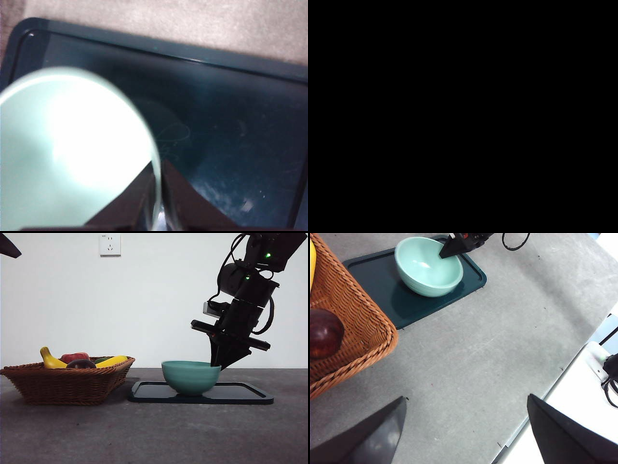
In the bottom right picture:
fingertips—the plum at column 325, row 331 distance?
about 23.5 cm
